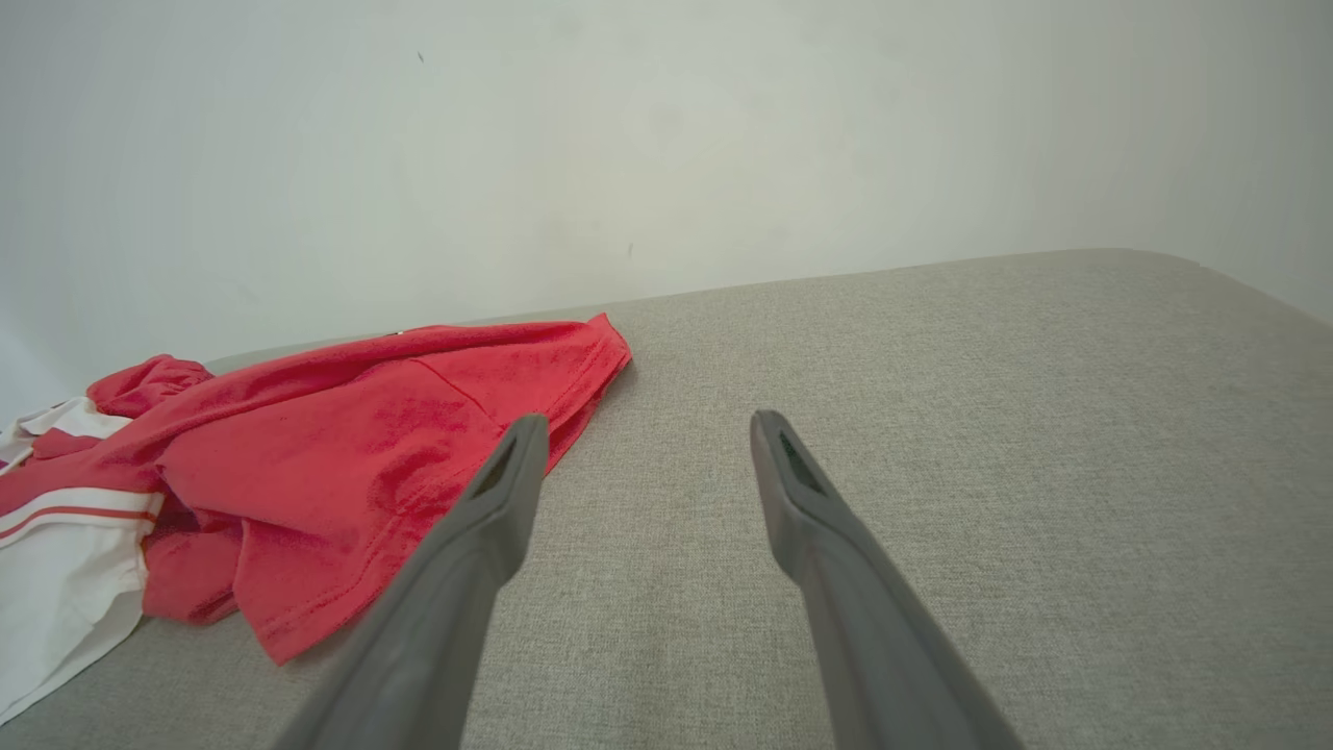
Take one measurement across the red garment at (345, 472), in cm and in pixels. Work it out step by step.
Real size ≈ 26.4 cm
Edge pixels: (148, 565), (623, 342)
Size in the image = √((623 - 148)² + (565 - 342)²) = 525 px
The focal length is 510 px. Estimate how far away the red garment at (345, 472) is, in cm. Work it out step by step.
Depth = focal length · real size / size in the image = 510 · 26.4 / 525 = 25.6 cm
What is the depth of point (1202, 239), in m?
0.531
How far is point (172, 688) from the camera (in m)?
0.206
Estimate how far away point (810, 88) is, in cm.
51.2
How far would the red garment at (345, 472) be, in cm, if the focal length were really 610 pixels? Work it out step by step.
Depth = focal length · real size / size in the image = 610 · 26.4 / 525 = 30.7 cm
